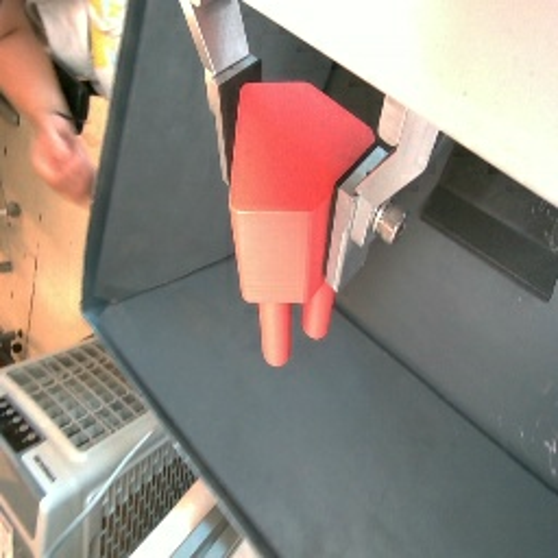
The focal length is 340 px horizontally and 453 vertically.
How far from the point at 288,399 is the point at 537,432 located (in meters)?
0.250

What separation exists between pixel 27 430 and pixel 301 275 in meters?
0.922

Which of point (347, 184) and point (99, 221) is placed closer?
point (347, 184)

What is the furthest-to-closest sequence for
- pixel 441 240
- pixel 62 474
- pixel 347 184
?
pixel 62 474 > pixel 441 240 > pixel 347 184

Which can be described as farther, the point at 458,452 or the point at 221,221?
the point at 221,221

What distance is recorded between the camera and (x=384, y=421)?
1.192ft

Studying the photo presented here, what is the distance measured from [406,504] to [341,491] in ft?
0.209

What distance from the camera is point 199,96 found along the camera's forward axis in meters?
0.383

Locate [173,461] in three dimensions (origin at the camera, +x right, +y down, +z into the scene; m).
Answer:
(-0.276, 0.379, 0.940)

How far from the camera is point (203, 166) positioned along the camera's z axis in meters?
0.411

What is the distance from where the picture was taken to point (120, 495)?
808 mm

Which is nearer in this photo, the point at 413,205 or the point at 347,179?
the point at 347,179

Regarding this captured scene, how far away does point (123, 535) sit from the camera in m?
0.849

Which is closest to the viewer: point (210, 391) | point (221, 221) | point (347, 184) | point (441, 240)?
point (347, 184)

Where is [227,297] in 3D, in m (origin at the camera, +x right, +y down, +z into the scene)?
(-0.058, 0.018, 0.441)

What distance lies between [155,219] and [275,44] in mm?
210

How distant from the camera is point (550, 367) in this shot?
1.062ft

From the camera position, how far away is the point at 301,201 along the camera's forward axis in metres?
0.108

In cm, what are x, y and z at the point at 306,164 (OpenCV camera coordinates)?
(1.1, -2.9, 11.5)

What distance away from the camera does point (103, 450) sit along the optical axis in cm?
78.1

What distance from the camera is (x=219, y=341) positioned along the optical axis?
41.7 centimetres

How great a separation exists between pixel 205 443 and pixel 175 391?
60mm

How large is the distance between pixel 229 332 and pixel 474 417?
0.282m
